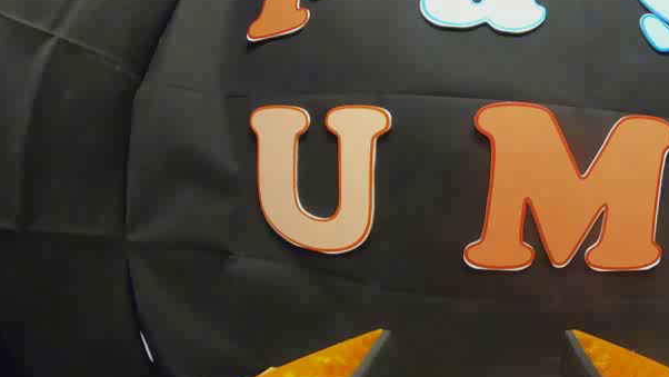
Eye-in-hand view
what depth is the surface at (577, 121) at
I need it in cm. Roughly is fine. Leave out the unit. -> 49
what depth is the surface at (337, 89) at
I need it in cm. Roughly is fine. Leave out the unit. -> 68
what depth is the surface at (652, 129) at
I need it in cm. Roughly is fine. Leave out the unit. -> 43
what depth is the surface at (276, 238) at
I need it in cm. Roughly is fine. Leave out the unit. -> 76
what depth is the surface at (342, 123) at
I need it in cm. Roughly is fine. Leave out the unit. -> 67
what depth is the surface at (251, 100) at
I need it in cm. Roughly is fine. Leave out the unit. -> 76
